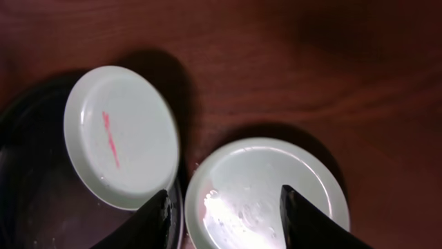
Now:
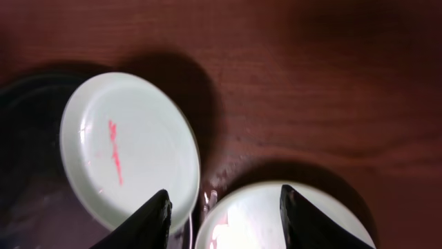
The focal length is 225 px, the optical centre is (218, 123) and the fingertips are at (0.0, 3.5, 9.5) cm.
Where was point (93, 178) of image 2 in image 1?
[95, 166]
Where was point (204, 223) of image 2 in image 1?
[190, 185]
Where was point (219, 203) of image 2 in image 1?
[201, 165]
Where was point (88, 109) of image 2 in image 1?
[85, 104]
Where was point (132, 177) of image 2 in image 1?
[127, 159]
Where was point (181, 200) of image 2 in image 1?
[168, 173]
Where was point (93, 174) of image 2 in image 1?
[94, 162]
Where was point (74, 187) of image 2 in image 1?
[79, 176]
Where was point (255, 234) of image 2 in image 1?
[238, 192]
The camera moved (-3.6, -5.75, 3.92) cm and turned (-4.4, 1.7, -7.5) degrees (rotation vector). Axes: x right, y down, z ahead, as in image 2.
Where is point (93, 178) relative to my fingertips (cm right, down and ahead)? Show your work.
In image 1: (95, 166)
Lens distortion: small
Corrected for the turn = (95, 166) rotated by (4.4, -1.7, 7.5) degrees = (84, 132)
Disparity in y = 132 − 178 = -46 px
Pixels from centre = 132 − 123 = 9 px
Depth = (focal length × move down − pixels from centre × move ahead) ÷ disparity = (225 × (-5.75) − 9 × 3.92) ÷ (-46) = (-1293.75 − 35.28) ÷ (-46) = -1329.03 ÷ (-46) = 28.9 cm
Right of the camera ≈ -16.3 cm
Down from the camera ≈ 7.1 cm
From the fingertips = (right, down, depth) − fingertips = (-16.3, 7.1, 28.9) − (0.0, 3.5, 9.5) = (-16.3, 3.6, 19.4) cm
Between the fingers? no
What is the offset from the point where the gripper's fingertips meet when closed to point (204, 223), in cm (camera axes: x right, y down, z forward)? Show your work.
In image 1: (190, 185)
Lens distortion: small
Corrected for the turn = (190, 185) rotated by (4.4, -1.7, 7.5) degrees = (177, 163)
Disparity in y = 163 − 223 = -60 px
Pixels from centre = 163 − 123 = 40 px
Depth = (focal length × move down − pixels from centre × move ahead) ÷ disparity = (225 × (-5.75) − 40 × 3.92) ÷ (-60) = (-1293.75 − 156.8) ÷ (-60) = -1450.55 ÷ (-60) = 24.2 cm
Right of the camera = (x − centre x) × depth ÷ focal length = (204 − 218) × 24.2 ÷ 225 = -1.5 cm
Down from the camera = (y − centre y) × depth ÷ focal length = (223 − 123) × 24.2 ÷ 225 = 10.8 cm
From the fingertips = (right, down, depth) − fingertips = (-1.5, 10.8, 24.2) − (0.0, 3.5, 9.5) = (-1.5, 7.3, 14.7) cm
Between the fingers? no
